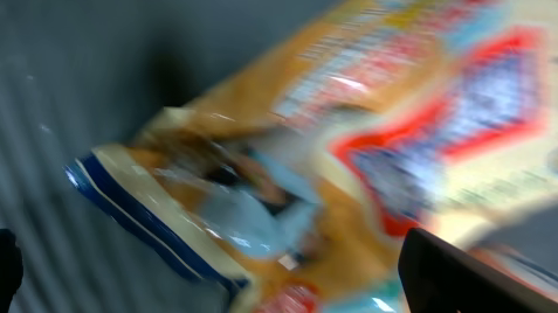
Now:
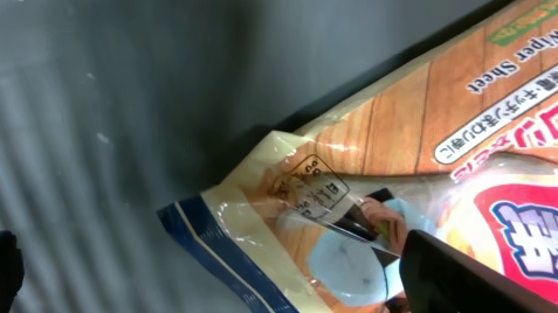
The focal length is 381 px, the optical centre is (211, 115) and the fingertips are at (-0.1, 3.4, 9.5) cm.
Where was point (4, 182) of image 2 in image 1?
out of view
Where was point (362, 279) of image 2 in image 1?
[257, 231]
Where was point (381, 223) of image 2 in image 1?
[257, 178]
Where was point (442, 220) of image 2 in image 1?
[306, 171]
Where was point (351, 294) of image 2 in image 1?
[252, 246]
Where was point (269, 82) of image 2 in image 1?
[172, 75]
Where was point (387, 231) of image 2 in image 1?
[266, 186]
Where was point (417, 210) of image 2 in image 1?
[277, 163]
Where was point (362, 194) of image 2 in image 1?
[234, 151]
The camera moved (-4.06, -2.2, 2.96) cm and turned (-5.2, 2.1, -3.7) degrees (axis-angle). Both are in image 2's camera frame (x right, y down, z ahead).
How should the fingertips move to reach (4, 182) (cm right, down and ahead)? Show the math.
In image 1: out of view, so can't triangulate
Depth ≈ 13.7 cm
Right of the camera = (x - centre x) * depth / focal length = (4 - 211) * 13.7 / 381 = -7.4 cm
Down from the camera = (y - centre y) * depth / focal length = (182 - 115) * 13.7 / 381 = 2.4 cm
Offset = (right, down, depth) - fingertips = (-7.4, 2.4, 13.7) - (-0.1, 3.4, 9.5) = (-7.3, -1.0, 4.2) cm
Would the fingertips close on that exact spot? no
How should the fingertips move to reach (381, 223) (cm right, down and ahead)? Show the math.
In image 1: (257, 178)
Lens distortion: small
Corrected for the turn = (257, 178) rotated by (5.2, -2.1, 3.7) degrees = (239, 145)
Parallax in x = 239 - 381 = -142 px
Pixels from centre = 239 - 211 = 28 px
Depth = (focal length * move right - pixels from centre * move ahead) / parallax = (381 * (-4.06) - 28 * 2.96) / (-142) = (-1546.86 - 82.88) / (-142) = -1629.74 / (-142) = 11.5 cm
Right of the camera = (x - centre x) * depth / focal length = (381 - 211) * 11.5 / 381 = 5.1 cm
Down from the camera = (y - centre y) * depth / focal length = (223 - 115) * 11.5 / 381 = 3.3 cm
Offset = (right, down, depth) - fingertips = (5.1, 3.3, 11.5) - (-0.1, 3.4, 9.5) = (5.2, -0.1, 2.0) cm
Would the fingertips close on that exact spot? no
